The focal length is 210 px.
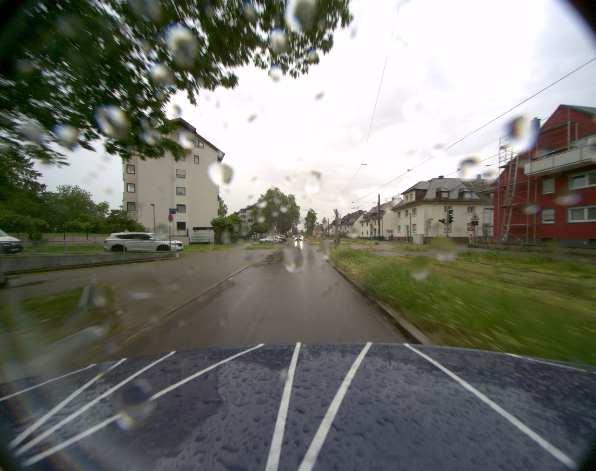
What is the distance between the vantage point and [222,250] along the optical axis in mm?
21623

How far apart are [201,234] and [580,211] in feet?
140

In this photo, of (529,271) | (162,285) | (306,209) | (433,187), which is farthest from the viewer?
(306,209)

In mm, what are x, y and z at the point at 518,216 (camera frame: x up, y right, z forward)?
(2166, 22015, 21018)

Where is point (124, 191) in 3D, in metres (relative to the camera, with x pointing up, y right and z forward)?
(6.77, -25.39, 30.40)

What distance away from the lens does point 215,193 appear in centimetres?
3555

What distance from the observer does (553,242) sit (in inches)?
712

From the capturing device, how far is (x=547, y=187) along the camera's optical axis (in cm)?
1878

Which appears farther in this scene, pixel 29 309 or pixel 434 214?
pixel 434 214

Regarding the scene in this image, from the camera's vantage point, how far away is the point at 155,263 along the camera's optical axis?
13.1m

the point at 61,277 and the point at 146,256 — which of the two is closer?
the point at 61,277

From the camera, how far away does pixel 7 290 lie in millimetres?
6003

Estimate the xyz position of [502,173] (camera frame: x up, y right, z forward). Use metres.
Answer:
(6.81, 21.69, 22.32)

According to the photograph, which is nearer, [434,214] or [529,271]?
[529,271]

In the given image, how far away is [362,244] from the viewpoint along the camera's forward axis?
114 feet

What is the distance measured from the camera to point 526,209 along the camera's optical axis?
20.3 m

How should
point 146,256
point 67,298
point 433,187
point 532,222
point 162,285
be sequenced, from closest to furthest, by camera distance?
point 67,298 → point 162,285 → point 146,256 → point 532,222 → point 433,187

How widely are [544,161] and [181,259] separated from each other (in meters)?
30.0

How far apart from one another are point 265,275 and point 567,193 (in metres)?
25.7

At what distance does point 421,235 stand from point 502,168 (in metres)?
13.7

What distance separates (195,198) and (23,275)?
24.3 m

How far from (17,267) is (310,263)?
663 inches

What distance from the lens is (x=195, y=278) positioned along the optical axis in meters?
8.27
